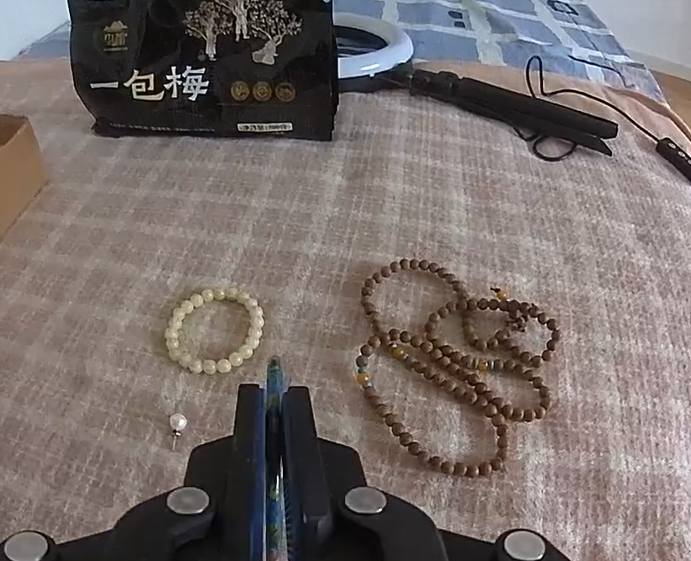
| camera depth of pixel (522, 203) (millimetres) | 385 |
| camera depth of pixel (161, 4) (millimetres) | 366 |
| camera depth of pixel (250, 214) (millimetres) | 361 |
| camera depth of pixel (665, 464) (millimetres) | 235 |
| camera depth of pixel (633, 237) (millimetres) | 362 |
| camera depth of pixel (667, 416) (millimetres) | 255 |
